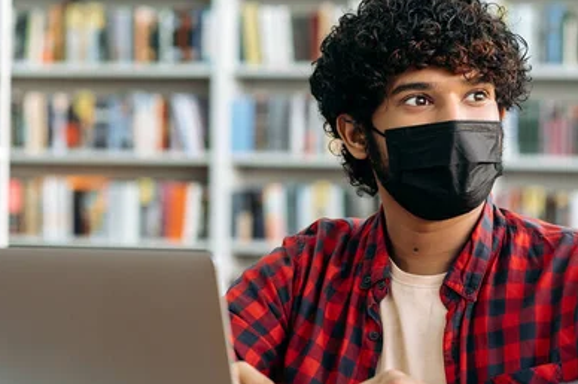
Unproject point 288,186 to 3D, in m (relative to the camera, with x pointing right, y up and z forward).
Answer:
(0.00, 0.02, 5.11)

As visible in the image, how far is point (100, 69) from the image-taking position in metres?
5.20

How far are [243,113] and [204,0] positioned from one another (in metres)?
0.59

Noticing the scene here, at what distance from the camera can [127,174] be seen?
18.0 feet

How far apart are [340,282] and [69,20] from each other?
3.58 metres

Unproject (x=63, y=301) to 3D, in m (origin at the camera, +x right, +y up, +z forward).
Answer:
(-0.21, -0.10, 1.18)

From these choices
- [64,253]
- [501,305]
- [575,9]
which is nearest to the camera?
[64,253]

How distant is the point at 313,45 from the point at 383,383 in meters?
3.67

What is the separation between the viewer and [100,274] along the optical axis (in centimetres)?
116

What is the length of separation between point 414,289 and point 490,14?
0.44 meters

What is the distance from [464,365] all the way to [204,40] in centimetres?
349

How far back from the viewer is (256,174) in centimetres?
533

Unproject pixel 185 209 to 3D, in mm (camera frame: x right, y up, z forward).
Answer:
(-412, -68, 5170)

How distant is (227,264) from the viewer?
512 cm

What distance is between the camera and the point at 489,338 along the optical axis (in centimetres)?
176

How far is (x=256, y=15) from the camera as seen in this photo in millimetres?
5070

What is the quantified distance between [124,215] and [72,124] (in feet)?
1.42

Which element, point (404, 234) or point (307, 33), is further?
point (307, 33)

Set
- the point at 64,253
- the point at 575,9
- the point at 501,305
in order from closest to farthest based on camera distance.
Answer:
the point at 64,253, the point at 501,305, the point at 575,9

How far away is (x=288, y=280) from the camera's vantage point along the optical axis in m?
1.92

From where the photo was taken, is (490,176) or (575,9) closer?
(490,176)

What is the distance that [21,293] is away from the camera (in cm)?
121
